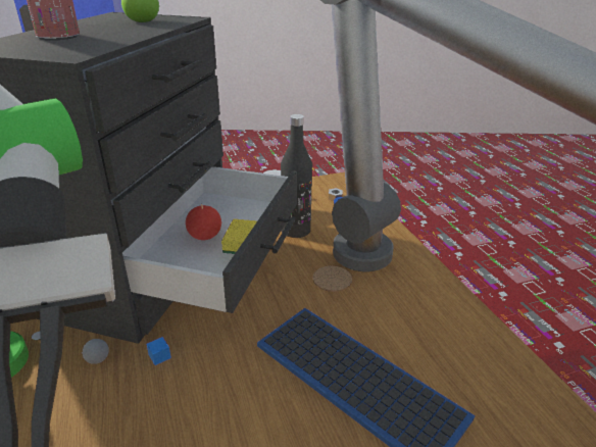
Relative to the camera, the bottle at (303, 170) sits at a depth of 109.5 cm.
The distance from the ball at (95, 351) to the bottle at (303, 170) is 57.0 cm.
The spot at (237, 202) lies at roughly 111.0 cm from the camera.
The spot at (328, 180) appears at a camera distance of 146.5 cm.
